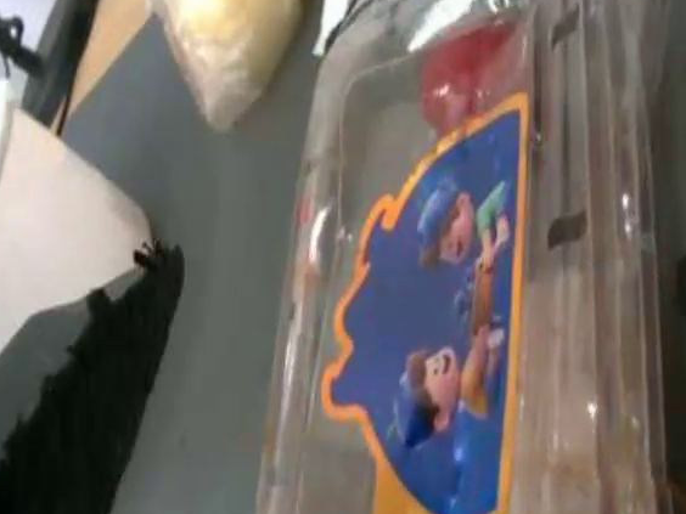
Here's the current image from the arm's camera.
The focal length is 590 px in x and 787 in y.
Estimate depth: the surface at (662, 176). That's 12.8 centimeters.
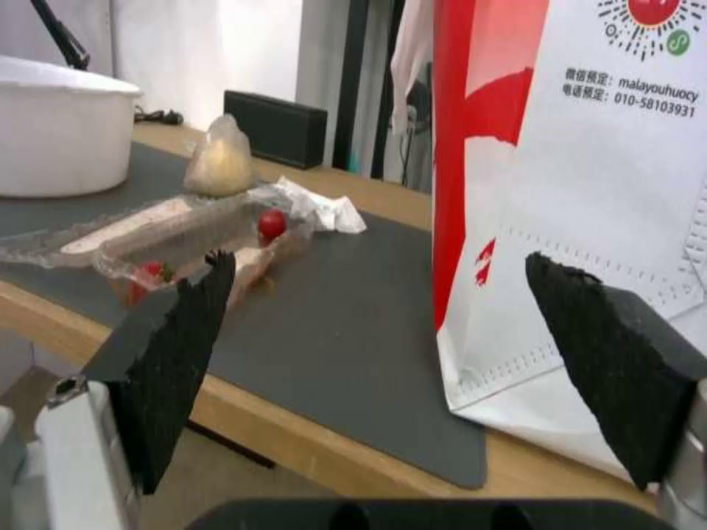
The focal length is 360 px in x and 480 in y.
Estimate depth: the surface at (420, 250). That's 47.9 centimeters.
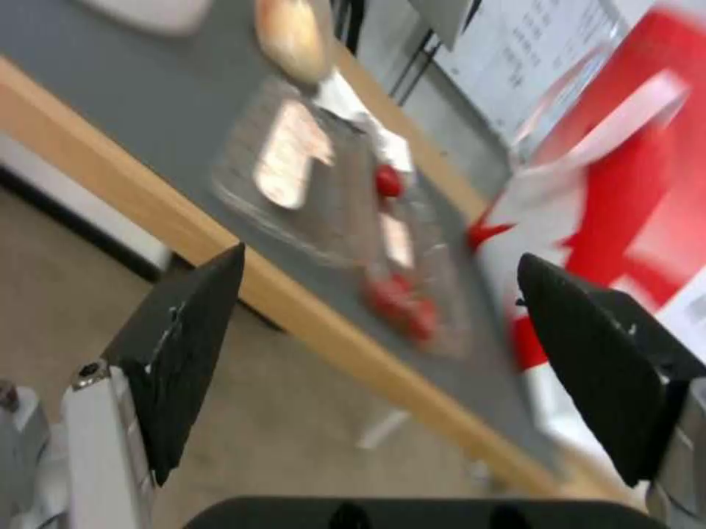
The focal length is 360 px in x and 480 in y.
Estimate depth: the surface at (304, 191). That's 28.4 centimeters.
